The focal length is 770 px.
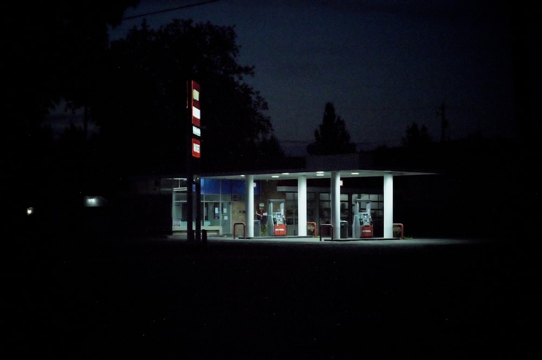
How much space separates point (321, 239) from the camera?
40.7 meters

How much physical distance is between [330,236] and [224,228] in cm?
955

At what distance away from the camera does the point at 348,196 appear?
54469 mm

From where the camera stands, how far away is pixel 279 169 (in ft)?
130

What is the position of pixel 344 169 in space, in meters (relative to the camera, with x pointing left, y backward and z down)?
(-3.60, -37.34, -0.50)

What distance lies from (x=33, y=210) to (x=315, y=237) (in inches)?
886

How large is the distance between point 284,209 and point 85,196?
12431 millimetres

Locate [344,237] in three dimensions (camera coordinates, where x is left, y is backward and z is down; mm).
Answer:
(-4057, -42062, 3150)

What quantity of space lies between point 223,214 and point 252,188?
18.5 ft

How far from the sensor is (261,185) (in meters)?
49.6

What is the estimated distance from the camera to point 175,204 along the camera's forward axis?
4762 cm

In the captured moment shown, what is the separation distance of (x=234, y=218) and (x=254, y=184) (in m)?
4.91

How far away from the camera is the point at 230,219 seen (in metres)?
49.0

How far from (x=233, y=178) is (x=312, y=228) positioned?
5.79 metres

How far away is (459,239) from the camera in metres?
41.6

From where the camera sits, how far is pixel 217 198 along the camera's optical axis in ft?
158

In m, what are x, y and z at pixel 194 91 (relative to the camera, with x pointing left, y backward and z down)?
(3.38, -33.78, -3.89)

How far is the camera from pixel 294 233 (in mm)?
47594
